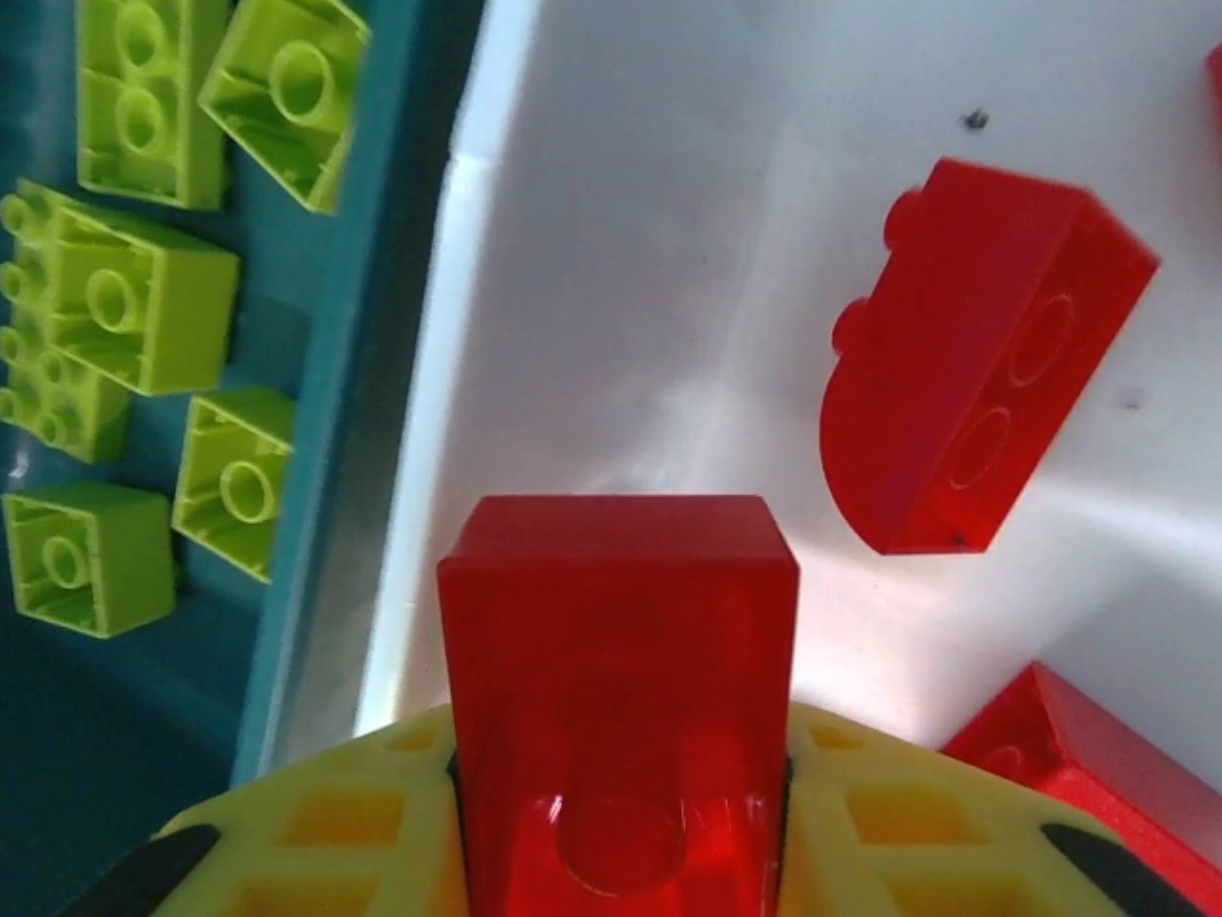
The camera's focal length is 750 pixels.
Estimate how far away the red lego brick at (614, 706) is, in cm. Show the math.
Actual size ≈ 3.2 cm
Endpoints: (453, 706), (785, 706)
Size in the image = 785 − 453 = 332 px
Depth = focal length × actual size ÷ size in the image = 750 × 3.2 ÷ 332 = 7.2 cm
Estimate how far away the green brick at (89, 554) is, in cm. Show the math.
Actual size ≈ 3.7 cm
Endpoints: (84, 485), (95, 635)
Size in the image = √((95 − 84)² + (635 − 485)²) = 150 px
Depth = focal length × actual size ÷ size in the image = 750 × 3.7 ÷ 150 = 18.5 cm
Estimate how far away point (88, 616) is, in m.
0.180
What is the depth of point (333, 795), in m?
0.069
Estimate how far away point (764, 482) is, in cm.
13.5
